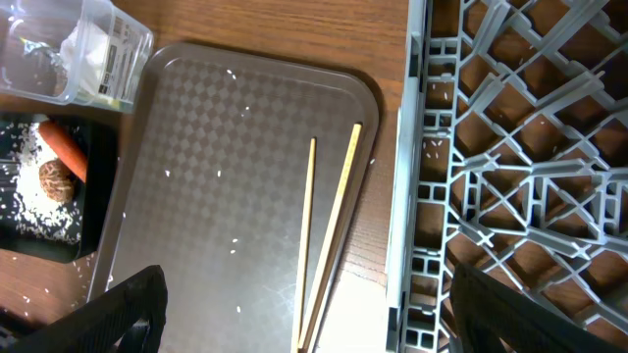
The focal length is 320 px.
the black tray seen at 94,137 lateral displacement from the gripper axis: Left 275 mm
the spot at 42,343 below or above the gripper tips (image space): Below
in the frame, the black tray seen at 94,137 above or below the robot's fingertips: Above
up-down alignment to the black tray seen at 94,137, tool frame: Down 52 mm
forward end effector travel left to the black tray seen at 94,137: 309 mm
